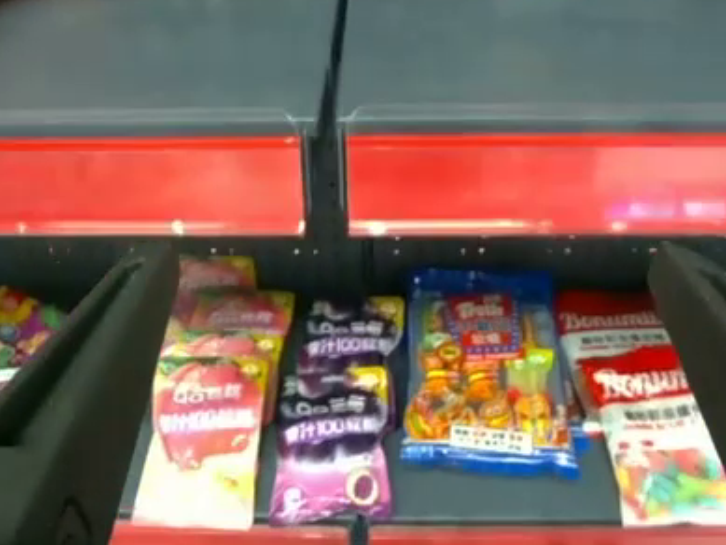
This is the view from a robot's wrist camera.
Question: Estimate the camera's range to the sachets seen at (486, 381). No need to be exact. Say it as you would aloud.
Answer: fifty-nine centimetres

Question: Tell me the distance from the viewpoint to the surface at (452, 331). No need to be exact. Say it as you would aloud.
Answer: sixty-three centimetres

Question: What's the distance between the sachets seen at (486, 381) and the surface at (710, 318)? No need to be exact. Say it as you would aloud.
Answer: fifty centimetres

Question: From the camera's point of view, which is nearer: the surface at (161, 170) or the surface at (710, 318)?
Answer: the surface at (710, 318)

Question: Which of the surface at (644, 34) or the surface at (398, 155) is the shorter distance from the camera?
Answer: the surface at (398, 155)

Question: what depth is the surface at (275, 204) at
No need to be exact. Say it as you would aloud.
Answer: twenty-six centimetres

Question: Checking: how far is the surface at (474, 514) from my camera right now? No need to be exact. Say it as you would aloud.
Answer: fifty-three centimetres

